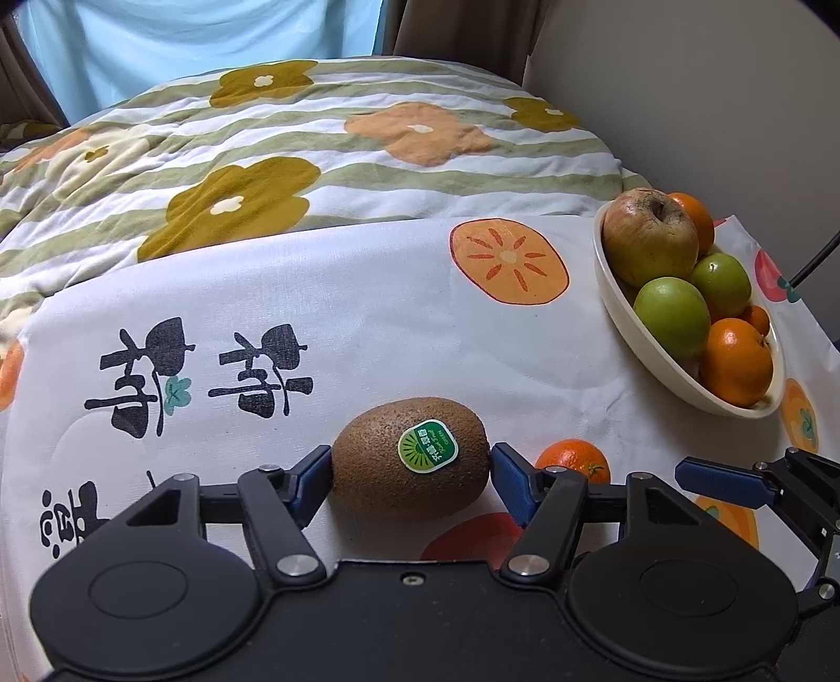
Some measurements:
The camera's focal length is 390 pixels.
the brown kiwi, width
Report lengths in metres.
0.057m
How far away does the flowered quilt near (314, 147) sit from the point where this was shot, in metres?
0.593m
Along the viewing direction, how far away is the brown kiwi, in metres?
0.129m
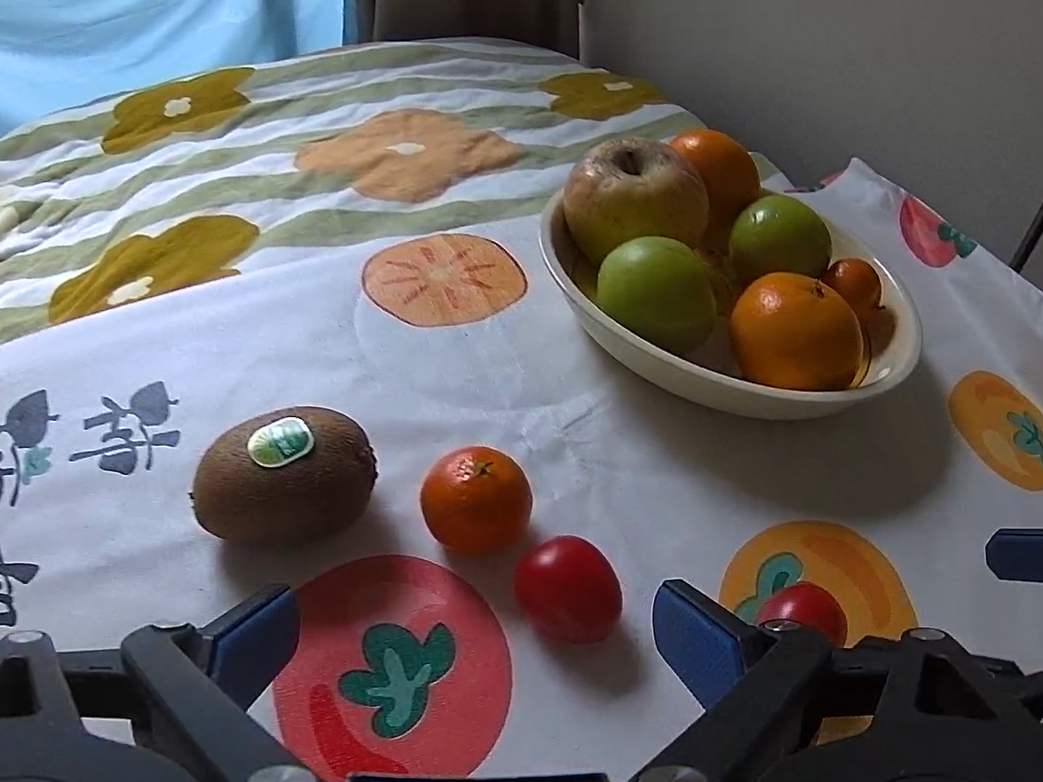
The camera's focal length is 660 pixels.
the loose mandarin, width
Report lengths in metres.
0.036m
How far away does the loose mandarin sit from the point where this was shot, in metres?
0.210m
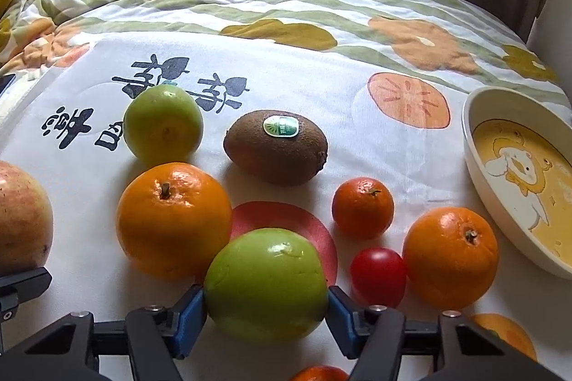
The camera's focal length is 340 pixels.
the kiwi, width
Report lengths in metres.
0.045m
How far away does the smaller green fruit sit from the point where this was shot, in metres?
0.194m
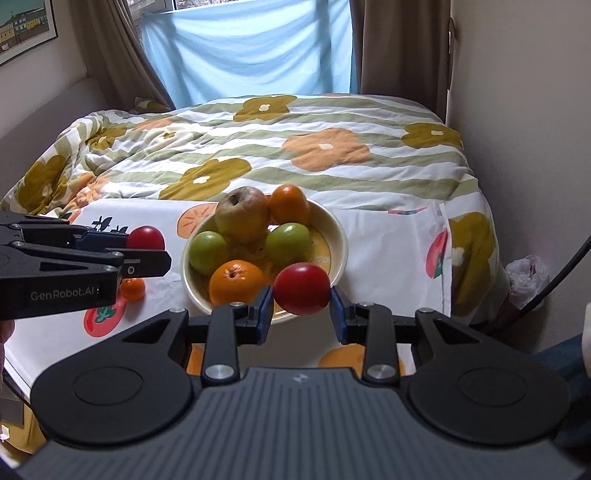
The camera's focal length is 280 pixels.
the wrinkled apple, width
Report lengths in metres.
0.073m
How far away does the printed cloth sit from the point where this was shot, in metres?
0.349m
